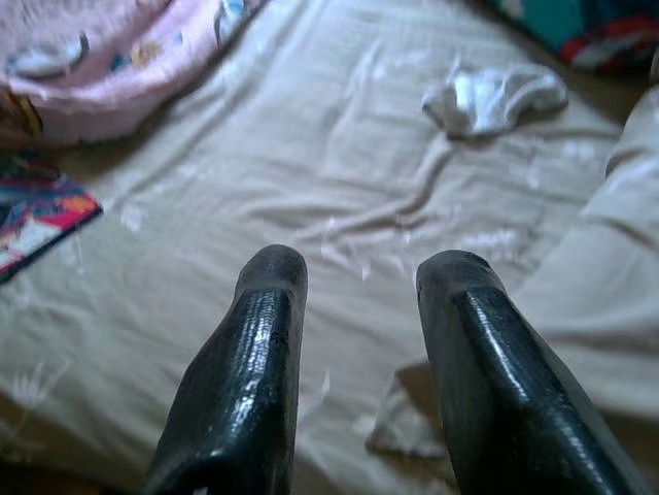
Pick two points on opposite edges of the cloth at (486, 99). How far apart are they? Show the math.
Actual size ≈ 22.0 cm
Edges: (422, 99), (566, 99)
Apparent size = 566 − 422 = 144 px
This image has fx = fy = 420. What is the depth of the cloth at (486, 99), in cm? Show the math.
Depth = focal length × actual size / apparent size = 420 × 22.0 / 144 = 64.2 cm
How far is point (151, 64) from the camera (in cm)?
64.5
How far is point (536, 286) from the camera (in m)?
0.36
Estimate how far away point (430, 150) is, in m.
0.58
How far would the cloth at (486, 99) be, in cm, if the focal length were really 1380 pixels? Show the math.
Depth = focal length × actual size / apparent size = 1380 × 22.0 / 144 = 210.8 cm
